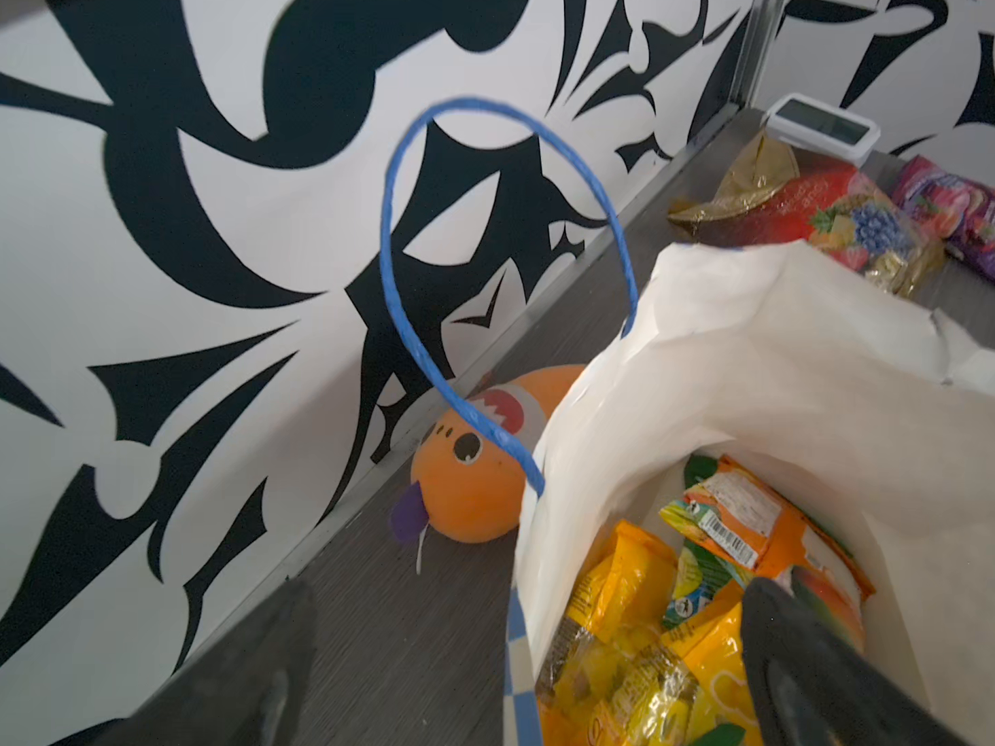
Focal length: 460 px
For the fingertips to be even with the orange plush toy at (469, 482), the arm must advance 197mm.
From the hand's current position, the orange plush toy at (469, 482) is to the left.
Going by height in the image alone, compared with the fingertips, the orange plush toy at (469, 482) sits higher.
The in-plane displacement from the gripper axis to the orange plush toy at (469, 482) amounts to 37mm left and 145mm down.
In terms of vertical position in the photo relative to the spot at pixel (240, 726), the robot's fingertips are further up.
